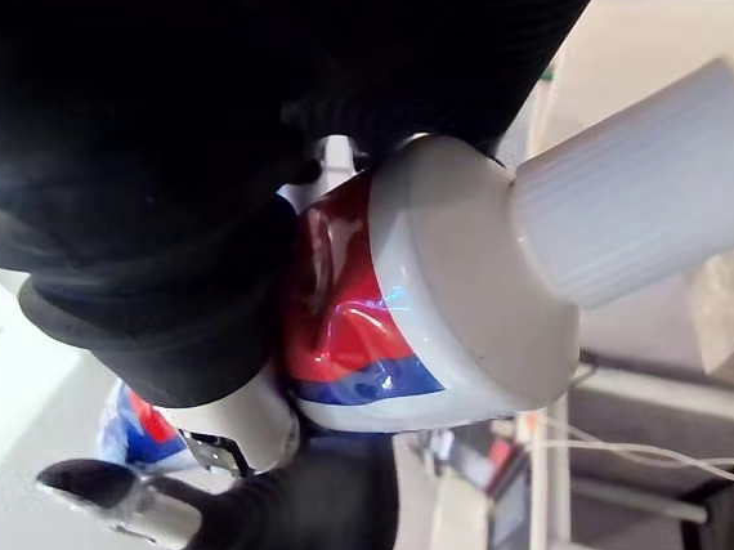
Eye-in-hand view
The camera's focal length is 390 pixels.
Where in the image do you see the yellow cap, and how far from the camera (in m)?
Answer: I don't see any yellow cap in this image.
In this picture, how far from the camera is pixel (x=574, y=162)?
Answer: 0.065 m
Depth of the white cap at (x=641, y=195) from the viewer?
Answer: 0.059 m
